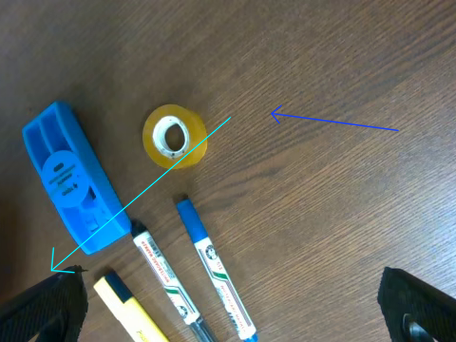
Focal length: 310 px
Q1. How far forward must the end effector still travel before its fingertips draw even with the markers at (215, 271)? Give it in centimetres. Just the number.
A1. 14

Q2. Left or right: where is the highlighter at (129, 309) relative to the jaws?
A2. left

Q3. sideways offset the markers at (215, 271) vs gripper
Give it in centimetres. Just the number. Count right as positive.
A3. -2

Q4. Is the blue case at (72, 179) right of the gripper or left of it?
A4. left

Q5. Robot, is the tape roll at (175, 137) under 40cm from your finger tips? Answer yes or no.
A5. Yes

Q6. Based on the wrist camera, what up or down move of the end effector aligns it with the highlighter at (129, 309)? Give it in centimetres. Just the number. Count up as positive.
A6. -17

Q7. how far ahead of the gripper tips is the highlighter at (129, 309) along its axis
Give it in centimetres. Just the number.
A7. 14

